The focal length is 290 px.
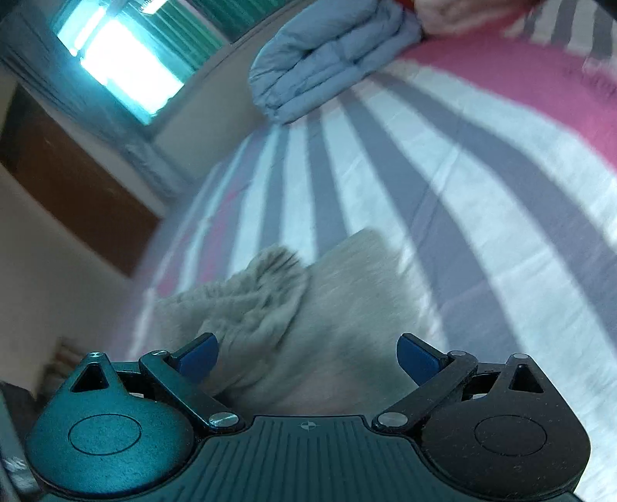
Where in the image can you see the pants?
[308,328]

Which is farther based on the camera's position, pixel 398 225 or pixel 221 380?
pixel 398 225

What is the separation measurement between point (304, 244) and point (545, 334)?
26.1 centimetres

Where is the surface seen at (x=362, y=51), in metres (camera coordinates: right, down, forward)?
(0.134, -0.588, 0.600)

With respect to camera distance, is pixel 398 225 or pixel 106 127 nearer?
pixel 398 225

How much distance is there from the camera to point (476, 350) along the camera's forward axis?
0.147 metres

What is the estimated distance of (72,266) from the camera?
1809 mm

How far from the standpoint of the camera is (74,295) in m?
1.740

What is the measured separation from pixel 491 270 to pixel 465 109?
245 millimetres

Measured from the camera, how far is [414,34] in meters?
0.544

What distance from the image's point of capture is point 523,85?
0.776ft

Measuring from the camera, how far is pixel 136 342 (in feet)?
1.805

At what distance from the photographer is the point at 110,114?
1209mm

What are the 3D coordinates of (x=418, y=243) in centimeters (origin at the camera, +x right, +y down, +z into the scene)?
(8.7, -2.0, 22.1)

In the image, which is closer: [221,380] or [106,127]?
[221,380]

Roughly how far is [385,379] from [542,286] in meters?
0.117

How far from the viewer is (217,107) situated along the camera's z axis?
141.0cm

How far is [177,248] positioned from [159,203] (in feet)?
4.399

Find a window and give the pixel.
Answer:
(127, 65)
